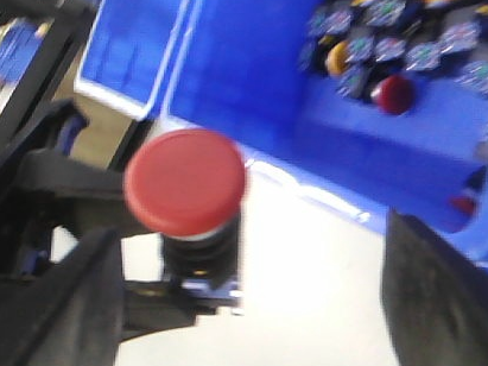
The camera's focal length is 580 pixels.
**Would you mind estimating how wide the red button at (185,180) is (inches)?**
about 1.5 in

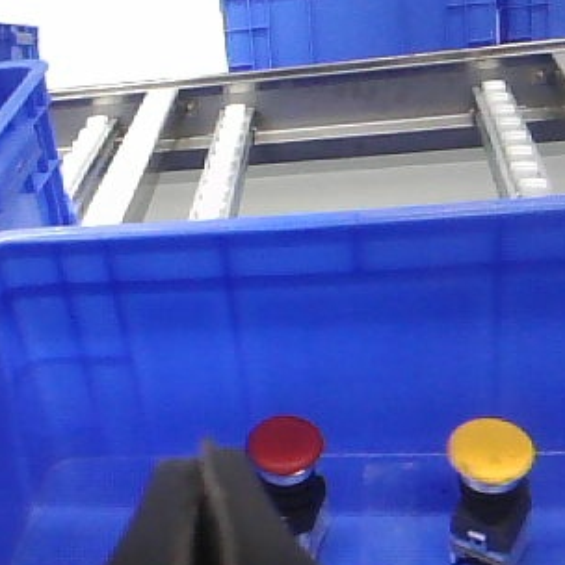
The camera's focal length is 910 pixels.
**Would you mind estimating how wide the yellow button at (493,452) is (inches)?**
about 1.5 in

